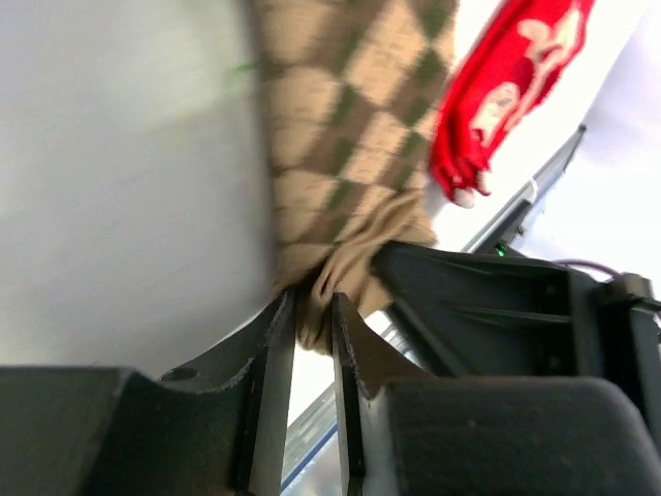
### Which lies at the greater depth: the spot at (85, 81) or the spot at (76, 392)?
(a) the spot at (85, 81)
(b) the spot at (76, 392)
(a)

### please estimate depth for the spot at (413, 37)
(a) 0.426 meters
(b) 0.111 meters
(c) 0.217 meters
(b)

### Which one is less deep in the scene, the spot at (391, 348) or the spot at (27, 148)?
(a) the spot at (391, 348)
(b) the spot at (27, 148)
(b)

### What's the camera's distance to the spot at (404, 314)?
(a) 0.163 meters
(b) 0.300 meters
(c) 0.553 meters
(a)

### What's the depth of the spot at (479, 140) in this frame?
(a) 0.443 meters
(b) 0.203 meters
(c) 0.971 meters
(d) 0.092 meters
(b)

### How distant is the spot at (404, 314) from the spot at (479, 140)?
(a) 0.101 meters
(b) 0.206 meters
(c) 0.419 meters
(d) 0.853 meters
(a)

